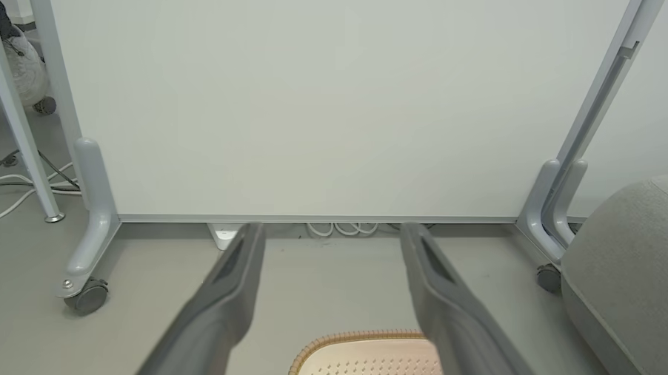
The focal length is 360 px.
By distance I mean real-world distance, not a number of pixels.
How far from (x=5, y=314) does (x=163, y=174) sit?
350mm

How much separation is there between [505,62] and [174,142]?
62.7 cm

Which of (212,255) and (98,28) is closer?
(98,28)

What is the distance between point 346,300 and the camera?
702mm

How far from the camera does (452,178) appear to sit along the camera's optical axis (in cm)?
79.5

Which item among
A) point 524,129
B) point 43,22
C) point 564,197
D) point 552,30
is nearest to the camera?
point 43,22

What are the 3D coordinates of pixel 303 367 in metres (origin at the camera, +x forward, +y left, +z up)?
(0.412, 0.036, -0.212)

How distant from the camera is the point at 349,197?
0.79 meters

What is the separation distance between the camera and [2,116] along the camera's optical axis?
1171 millimetres

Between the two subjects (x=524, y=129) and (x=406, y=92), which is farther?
(x=524, y=129)

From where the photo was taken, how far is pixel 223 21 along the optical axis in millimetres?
580

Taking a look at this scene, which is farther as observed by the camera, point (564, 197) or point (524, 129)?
point (564, 197)

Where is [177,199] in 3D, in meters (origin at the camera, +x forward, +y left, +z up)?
(0.732, 0.313, -0.025)

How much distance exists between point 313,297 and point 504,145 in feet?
1.68

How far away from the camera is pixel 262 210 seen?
77.3 centimetres

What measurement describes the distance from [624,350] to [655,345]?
0.177 ft

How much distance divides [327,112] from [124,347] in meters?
0.52

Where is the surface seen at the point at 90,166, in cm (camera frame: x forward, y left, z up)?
(66.1, 44.0, 3.9)

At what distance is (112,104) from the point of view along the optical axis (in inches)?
24.56

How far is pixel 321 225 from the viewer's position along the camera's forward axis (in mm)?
899

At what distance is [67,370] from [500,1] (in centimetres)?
90.8

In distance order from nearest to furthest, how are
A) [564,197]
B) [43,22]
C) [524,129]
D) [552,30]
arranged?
[43,22] → [552,30] → [524,129] → [564,197]

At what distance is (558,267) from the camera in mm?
770
